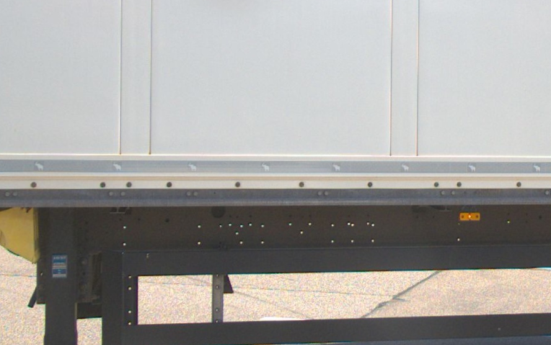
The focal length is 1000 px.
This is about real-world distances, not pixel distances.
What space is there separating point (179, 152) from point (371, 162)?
927 mm

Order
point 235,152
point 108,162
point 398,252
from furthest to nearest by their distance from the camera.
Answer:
point 398,252 > point 235,152 > point 108,162

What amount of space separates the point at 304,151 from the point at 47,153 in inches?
46.7

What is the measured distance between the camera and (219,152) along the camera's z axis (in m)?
4.86

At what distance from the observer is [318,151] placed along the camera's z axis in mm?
4887

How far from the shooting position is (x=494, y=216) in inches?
186

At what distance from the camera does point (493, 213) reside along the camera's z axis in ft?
15.5

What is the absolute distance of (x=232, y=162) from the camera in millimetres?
4557

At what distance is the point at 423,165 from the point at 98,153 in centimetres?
153

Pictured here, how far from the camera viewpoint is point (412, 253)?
710 centimetres

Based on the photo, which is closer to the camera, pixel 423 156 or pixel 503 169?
pixel 503 169

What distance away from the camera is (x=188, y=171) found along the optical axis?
4537mm

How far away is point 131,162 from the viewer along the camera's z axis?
4.51m

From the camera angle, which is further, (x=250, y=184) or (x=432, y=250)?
(x=432, y=250)

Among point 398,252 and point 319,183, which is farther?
point 398,252

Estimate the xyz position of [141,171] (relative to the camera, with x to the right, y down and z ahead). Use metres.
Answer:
(-0.59, -0.01, 4.53)

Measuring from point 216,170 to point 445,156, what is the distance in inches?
46.1

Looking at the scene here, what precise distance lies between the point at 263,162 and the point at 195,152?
1.46 feet

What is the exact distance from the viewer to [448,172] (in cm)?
465

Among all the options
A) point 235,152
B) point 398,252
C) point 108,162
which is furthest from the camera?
point 398,252

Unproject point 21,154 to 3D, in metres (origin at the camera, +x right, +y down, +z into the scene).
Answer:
(-1.15, -0.08, 4.77)

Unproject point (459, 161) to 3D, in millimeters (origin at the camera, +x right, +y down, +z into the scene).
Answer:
(855, -45, 4606)

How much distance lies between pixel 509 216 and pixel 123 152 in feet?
6.08
